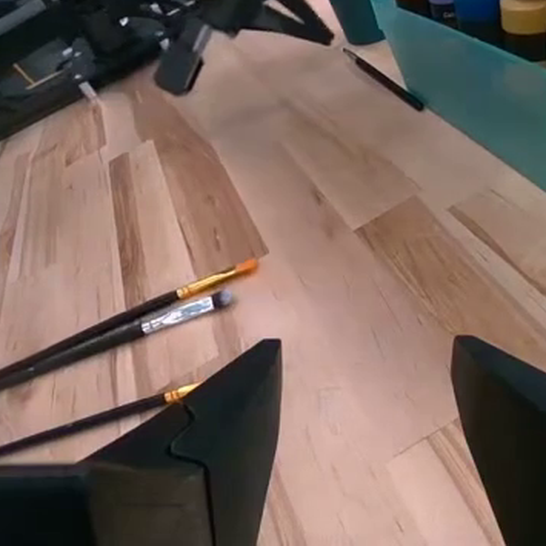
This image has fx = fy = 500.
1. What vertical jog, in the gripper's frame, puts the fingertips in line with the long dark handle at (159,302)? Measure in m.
Down: 0.058 m.
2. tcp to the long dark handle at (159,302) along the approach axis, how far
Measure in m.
0.155 m.
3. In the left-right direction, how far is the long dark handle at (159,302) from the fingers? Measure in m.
Left: 0.105 m.
